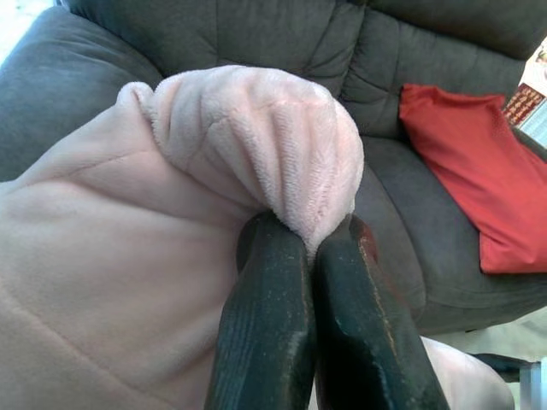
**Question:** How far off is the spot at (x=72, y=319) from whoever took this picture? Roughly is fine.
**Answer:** I'd estimate 9 centimeters.

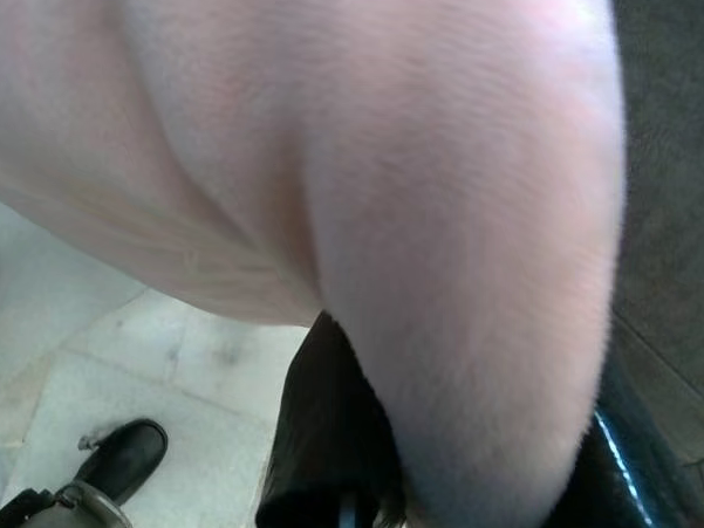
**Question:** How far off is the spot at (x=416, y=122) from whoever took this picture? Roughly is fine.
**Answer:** I'd estimate 7 centimeters.

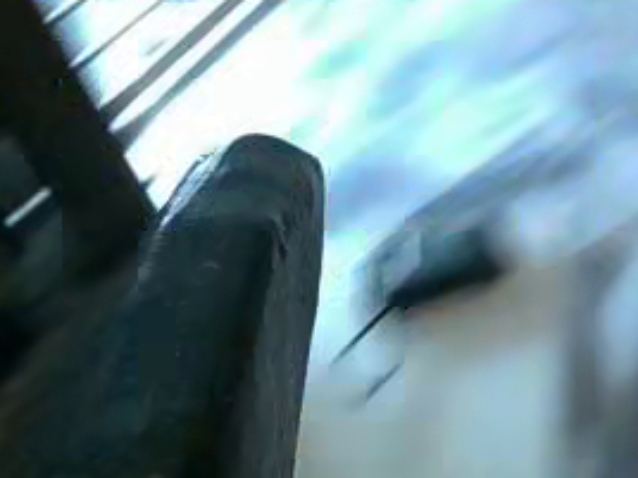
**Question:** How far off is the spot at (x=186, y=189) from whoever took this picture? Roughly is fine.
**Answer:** I'd estimate 9 centimeters.

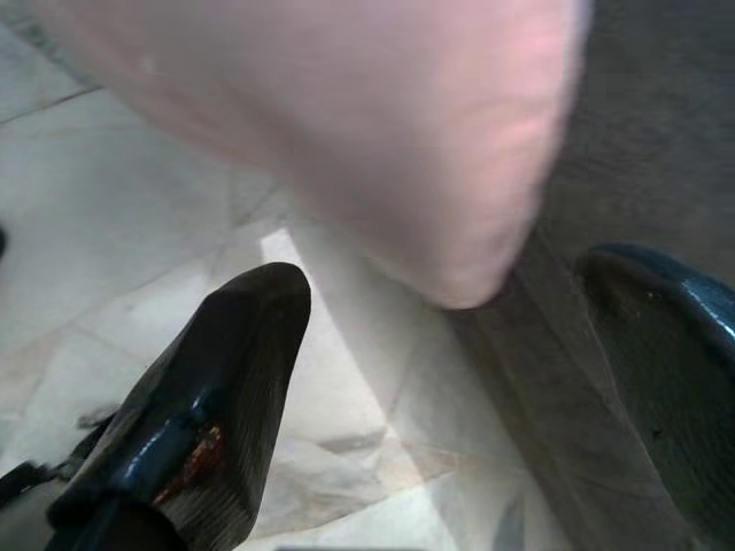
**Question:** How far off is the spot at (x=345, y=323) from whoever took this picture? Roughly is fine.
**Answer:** I'd estimate 69 centimeters.

